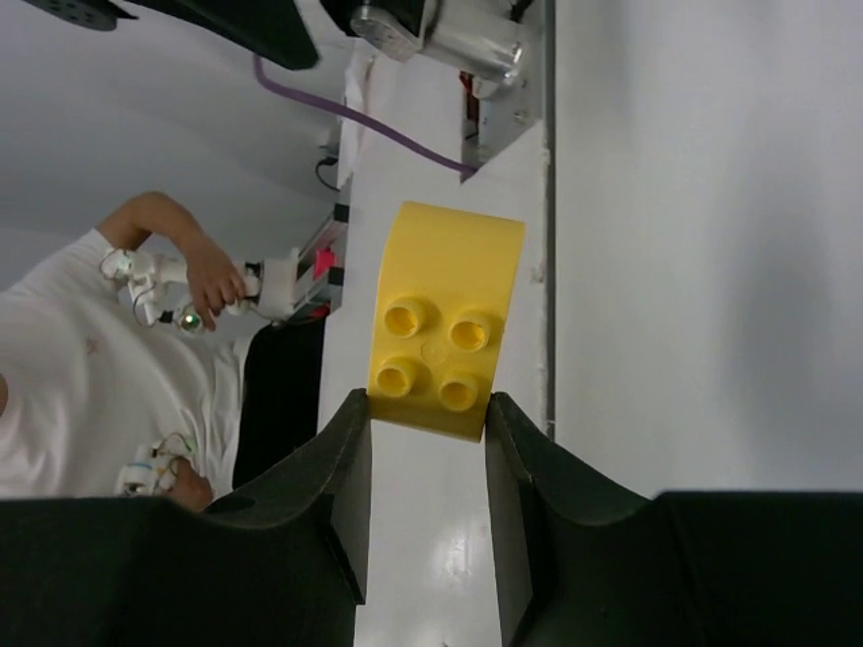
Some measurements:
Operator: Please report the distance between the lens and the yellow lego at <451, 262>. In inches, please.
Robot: 4.9 in.
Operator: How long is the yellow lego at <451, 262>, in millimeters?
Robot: 55 mm.
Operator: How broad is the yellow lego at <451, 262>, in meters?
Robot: 0.030 m.
